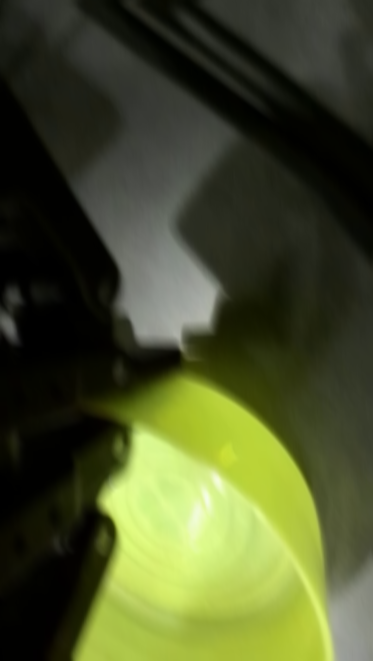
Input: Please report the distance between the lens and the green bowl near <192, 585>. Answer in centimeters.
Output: Depth: 20 cm.
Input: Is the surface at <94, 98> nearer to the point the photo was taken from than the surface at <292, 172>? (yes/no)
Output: No.
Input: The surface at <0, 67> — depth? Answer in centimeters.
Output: I'd estimate 24 cm.
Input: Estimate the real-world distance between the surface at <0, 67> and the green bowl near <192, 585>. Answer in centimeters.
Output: About 22 cm, straight-line.
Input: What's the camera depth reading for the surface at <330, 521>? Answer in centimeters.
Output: 19 cm from the camera.
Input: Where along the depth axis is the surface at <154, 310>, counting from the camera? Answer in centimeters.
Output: Its depth is about 21 cm.
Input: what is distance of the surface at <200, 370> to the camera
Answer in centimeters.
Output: Roughly 20 cm from the viewpoint.
